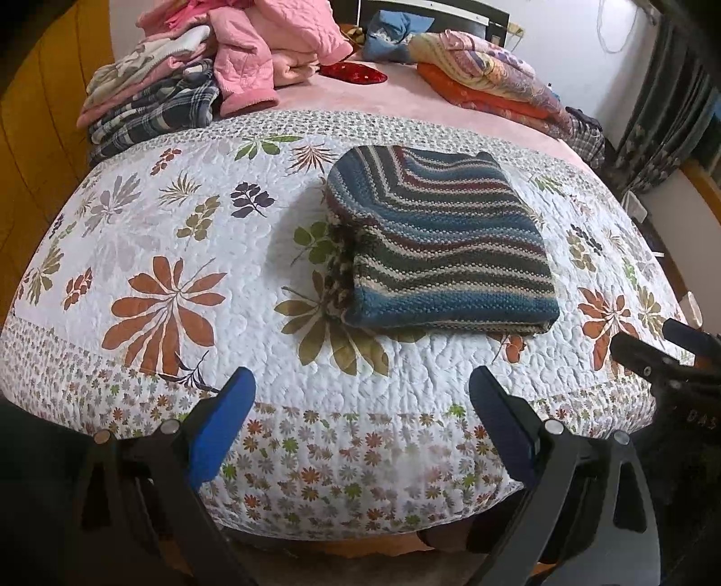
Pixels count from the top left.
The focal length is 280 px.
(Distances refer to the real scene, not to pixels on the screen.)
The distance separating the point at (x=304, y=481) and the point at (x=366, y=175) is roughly 30.0 centimeters.
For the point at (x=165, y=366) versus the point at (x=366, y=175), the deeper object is the point at (x=366, y=175).
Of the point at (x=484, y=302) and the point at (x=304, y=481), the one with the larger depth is the point at (x=484, y=302).
